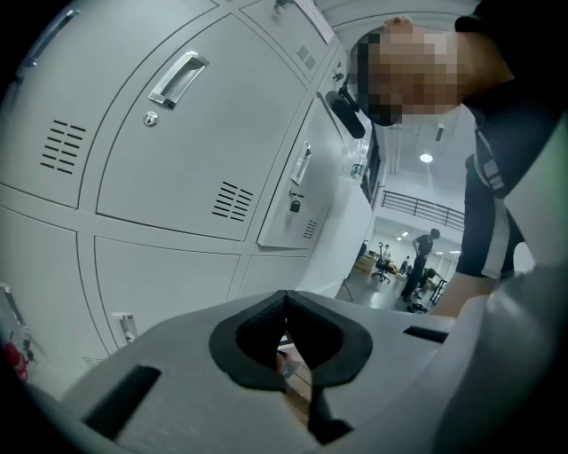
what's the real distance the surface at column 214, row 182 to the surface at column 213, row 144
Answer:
61 millimetres
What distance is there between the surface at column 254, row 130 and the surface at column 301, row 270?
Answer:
473 millimetres
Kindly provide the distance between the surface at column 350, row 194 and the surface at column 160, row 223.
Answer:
589 millimetres
